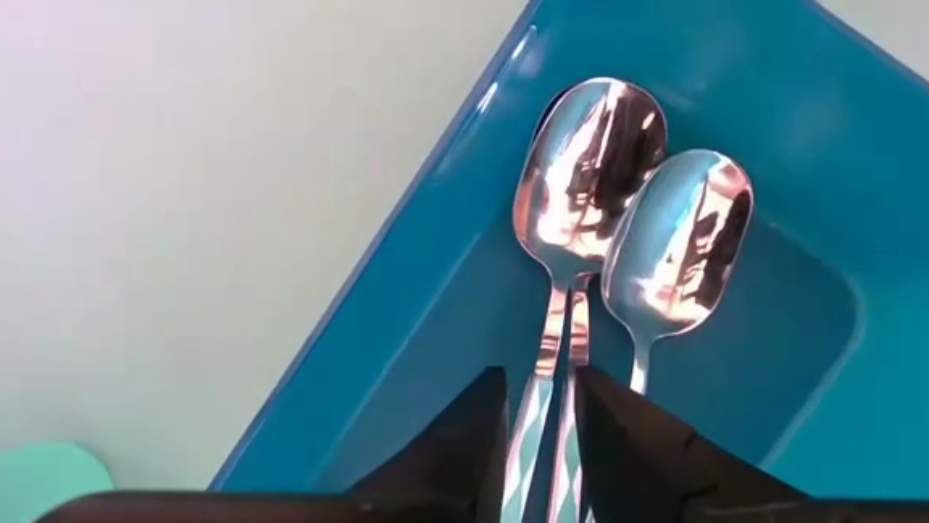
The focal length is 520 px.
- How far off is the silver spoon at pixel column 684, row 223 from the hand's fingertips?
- Approx. 55 mm
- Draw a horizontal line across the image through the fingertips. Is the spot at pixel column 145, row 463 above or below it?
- Below
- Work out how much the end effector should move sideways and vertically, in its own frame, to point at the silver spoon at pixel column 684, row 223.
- 37 mm to the right, 28 mm up
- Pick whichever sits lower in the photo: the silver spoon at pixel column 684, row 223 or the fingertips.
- The fingertips
